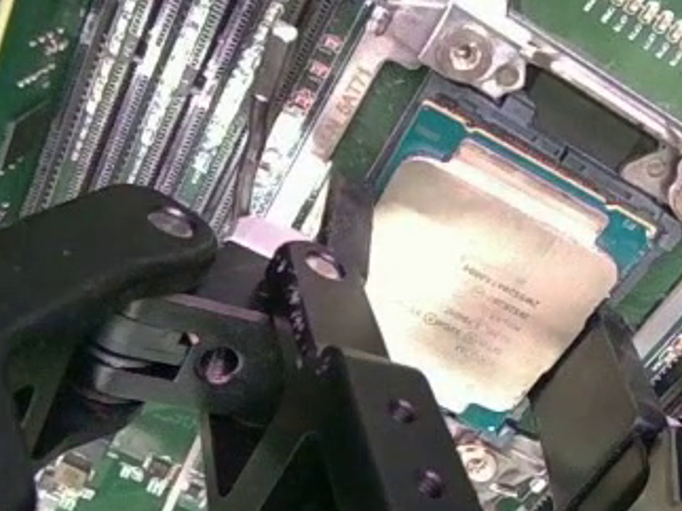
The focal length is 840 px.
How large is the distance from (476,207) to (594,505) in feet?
0.167

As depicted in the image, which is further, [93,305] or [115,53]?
[115,53]

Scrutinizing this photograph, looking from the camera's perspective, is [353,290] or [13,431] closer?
[13,431]

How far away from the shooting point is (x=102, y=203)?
10.6cm

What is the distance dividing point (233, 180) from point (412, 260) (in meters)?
0.035

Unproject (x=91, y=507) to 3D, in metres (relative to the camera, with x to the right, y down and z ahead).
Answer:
(-0.059, 0.060, 0.199)

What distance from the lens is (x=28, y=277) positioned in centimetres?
8.8

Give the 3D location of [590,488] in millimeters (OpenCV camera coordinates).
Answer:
(38, 35, 121)

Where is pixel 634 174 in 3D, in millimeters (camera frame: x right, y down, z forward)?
(50, -14, 139)

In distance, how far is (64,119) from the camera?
14.9cm

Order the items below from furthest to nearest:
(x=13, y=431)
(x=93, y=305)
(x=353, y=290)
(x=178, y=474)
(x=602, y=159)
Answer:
(x=178, y=474) → (x=602, y=159) → (x=353, y=290) → (x=93, y=305) → (x=13, y=431)

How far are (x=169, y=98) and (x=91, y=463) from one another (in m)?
0.091

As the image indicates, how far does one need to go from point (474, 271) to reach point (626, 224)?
0.027m

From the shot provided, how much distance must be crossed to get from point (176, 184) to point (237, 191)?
0.011m

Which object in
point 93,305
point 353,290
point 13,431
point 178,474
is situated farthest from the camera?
point 178,474

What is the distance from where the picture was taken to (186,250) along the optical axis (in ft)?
0.347

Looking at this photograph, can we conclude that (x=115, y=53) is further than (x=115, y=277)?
Yes

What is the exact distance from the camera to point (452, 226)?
0.140 m

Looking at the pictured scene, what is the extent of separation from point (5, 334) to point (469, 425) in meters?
0.101

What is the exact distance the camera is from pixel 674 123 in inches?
5.36

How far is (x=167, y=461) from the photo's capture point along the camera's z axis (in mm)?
188

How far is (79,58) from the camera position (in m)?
0.143

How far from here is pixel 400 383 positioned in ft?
0.295
